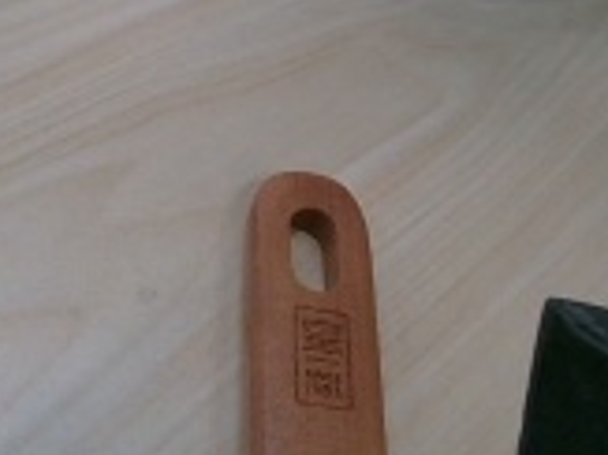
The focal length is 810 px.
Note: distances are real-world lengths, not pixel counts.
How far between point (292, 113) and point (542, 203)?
6.3 centimetres

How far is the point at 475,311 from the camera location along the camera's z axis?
18.4 cm

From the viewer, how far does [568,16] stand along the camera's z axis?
0.260m

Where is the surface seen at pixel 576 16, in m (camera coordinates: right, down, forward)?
(0.075, -0.060, 0.261)

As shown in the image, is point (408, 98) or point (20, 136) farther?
point (408, 98)

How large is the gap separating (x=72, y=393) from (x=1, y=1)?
0.328ft

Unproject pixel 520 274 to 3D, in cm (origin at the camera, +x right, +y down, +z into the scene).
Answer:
(4.6, 1.1, 19.6)

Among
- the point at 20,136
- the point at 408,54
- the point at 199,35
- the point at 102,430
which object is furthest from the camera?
the point at 408,54

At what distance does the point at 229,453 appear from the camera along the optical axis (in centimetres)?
14.5

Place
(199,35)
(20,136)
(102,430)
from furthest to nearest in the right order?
(199,35), (20,136), (102,430)

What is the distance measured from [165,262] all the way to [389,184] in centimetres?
6.0

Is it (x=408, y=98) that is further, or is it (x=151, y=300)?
(x=408, y=98)

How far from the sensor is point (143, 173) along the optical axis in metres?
0.173

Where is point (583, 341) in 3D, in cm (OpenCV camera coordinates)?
(2.8, 1.2, 9.3)

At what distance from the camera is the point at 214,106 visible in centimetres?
19.1

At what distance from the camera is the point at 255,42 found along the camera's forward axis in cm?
20.8

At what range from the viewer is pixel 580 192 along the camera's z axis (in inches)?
8.59

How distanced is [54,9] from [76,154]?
1.72 inches

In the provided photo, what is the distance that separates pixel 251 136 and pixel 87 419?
8.0cm

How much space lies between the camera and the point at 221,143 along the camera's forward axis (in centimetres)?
18.6

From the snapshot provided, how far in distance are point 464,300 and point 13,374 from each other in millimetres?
98

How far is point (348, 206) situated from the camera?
17.8 cm

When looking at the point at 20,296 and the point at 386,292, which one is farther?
the point at 386,292
